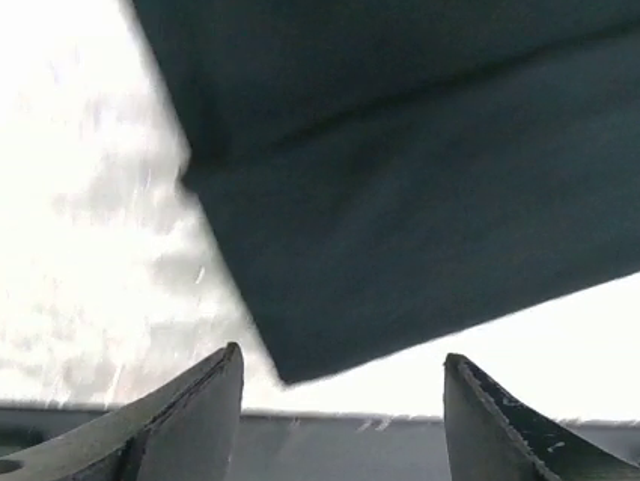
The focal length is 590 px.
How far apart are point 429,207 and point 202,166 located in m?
0.080

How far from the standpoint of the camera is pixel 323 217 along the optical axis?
0.203m

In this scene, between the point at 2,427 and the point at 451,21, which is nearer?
the point at 451,21

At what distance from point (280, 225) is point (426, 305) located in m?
0.079

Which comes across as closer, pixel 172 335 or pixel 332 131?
pixel 332 131

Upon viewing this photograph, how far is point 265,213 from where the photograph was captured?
0.198 metres

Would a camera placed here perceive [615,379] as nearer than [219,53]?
No

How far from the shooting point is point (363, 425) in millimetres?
299

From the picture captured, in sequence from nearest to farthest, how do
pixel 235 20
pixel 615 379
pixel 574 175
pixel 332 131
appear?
pixel 235 20
pixel 332 131
pixel 574 175
pixel 615 379

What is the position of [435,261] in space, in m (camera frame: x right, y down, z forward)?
(0.046, 0.008, 0.228)

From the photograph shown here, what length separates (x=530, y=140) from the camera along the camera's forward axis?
199 mm

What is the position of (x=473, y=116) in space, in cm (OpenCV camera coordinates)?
(4.9, -3.9, 18.9)

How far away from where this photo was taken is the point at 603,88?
0.190m

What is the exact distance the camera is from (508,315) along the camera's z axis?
261mm

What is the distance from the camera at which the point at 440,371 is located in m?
0.284

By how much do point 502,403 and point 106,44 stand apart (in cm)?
12.7

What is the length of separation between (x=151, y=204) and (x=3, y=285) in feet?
0.187

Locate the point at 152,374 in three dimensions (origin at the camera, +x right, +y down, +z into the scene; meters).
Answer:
(-0.068, 0.055, 0.241)

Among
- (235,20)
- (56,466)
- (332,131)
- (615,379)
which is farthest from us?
(615,379)

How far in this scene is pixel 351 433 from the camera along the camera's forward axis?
0.301 metres

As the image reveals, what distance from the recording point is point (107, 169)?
0.177m

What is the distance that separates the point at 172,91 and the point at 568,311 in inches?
8.10

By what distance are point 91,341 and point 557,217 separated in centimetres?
18.3
